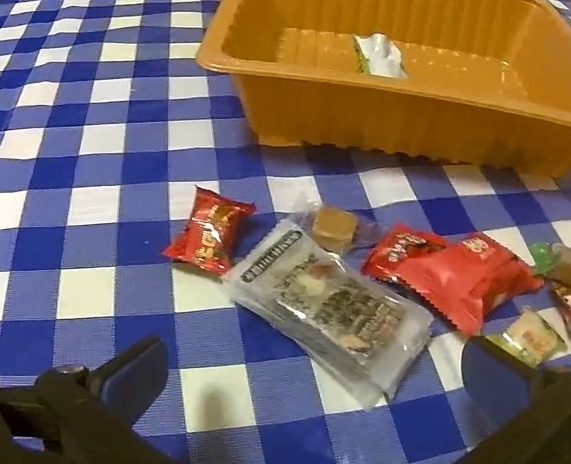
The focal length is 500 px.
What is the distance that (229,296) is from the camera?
0.734 feet

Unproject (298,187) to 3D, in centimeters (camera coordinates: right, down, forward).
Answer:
(0.7, -2.5, 27.7)

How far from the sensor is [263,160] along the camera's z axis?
0.945ft

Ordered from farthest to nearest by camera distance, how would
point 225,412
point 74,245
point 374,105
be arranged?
point 374,105 → point 74,245 → point 225,412

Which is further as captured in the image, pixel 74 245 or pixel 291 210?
pixel 291 210

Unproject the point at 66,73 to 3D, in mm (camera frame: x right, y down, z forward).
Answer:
(-165, -116, 330)

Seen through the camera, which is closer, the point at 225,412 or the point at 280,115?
the point at 225,412

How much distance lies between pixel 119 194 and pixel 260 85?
9.6 cm

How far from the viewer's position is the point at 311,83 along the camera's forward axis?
0.249 meters

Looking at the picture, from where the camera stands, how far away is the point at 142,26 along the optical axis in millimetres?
388

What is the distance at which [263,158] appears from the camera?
28.9 cm

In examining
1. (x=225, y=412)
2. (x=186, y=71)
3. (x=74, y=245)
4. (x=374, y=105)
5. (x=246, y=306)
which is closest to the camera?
(x=225, y=412)

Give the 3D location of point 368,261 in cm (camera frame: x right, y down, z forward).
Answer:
(4.0, 1.4, 23.7)

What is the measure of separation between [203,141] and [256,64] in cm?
7.2

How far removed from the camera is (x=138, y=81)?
332 millimetres

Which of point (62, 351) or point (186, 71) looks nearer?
point (62, 351)

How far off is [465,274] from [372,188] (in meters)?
0.086

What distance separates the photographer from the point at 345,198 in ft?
0.901

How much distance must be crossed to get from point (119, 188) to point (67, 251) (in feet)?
0.162

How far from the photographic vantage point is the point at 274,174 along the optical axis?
28.2cm

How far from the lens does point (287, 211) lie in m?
0.263

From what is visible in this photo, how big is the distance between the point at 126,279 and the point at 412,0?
326 mm
